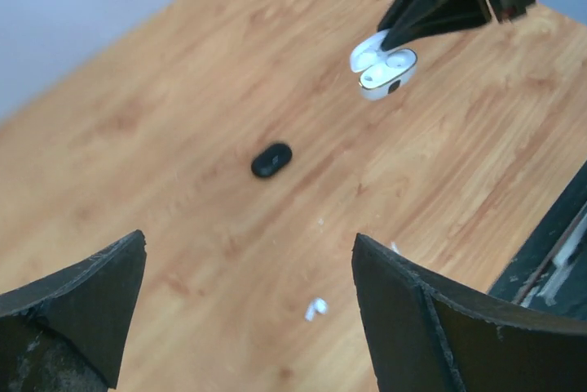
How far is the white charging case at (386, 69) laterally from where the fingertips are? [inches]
4.6 inches to the right

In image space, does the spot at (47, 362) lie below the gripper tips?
yes

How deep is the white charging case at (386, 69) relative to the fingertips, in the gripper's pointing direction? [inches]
7.9 inches

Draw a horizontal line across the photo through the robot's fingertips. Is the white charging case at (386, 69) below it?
no

